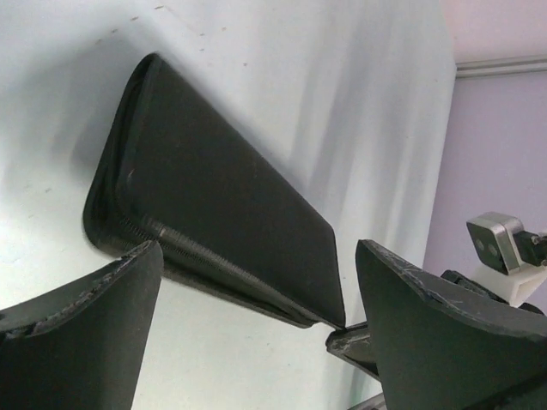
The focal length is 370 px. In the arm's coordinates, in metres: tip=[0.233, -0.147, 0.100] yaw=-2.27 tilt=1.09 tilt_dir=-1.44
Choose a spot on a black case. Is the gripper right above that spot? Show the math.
Black case: at (188, 191)
Spot straight below the gripper: (179, 234)
Error right in the picture ~ 0.014 m
Error up in the picture ~ 0.019 m
Picture right, in the arm's axes = (cos(yaw), sin(yaw)) = (cos(-2.27), sin(-2.27)) = (-0.644, -0.765)
Picture up, in the arm's axes = (-sin(yaw), cos(yaw)) = (0.765, -0.644)
Move = error right * picture right + error up * picture up = 0.014 * (-0.644, -0.765) + 0.019 * (0.765, -0.644) = (0.006, -0.023) m
New position = tip + move = (0.233, -0.147) + (0.006, -0.023) = (0.239, -0.170) m
Distance to move = sqrt(0.006**2 + (-0.023)**2) = 0.024 m
Lined up (within 0.02 m)? 0.024 >= 0.02, so no
